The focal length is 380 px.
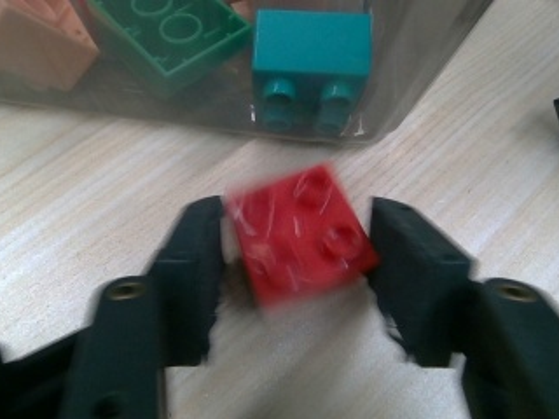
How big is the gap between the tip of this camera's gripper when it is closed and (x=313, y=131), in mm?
34

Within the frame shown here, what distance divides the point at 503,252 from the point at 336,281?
0.061m

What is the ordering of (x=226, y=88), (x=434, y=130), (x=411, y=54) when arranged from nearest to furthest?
(x=411, y=54)
(x=226, y=88)
(x=434, y=130)

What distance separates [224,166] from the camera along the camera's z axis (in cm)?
12.7

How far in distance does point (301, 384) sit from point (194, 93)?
0.089 meters

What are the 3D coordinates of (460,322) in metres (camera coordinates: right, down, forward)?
(0.035, 0.022, 0.074)

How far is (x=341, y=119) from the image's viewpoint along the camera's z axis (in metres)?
0.113

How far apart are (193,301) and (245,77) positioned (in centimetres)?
6.8

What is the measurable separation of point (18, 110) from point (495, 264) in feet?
0.556

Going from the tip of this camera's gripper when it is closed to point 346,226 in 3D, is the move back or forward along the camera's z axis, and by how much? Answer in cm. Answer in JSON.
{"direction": "back", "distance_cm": 2.7}

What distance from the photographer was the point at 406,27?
3.24 inches

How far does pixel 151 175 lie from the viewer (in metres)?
0.124

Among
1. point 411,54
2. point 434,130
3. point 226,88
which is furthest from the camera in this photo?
point 434,130

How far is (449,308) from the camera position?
73 mm

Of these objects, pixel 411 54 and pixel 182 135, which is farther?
pixel 182 135

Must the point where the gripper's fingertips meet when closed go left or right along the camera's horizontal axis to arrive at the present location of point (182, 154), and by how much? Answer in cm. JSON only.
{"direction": "left", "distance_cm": 3.8}

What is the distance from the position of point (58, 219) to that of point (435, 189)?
0.122 m

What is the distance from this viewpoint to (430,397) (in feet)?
0.330

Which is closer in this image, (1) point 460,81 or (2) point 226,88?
(2) point 226,88

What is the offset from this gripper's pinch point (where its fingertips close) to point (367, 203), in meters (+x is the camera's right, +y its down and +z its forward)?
(0.024, -0.010, 0.010)

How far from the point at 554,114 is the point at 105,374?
16.9 centimetres

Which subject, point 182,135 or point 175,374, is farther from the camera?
point 182,135

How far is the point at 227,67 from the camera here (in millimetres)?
106

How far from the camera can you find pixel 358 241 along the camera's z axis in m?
0.085

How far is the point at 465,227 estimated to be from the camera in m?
0.123

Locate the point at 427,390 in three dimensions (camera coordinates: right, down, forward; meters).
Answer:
(0.039, 0.048, 0.101)

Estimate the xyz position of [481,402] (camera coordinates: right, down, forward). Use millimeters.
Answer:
(35, 34, 67)
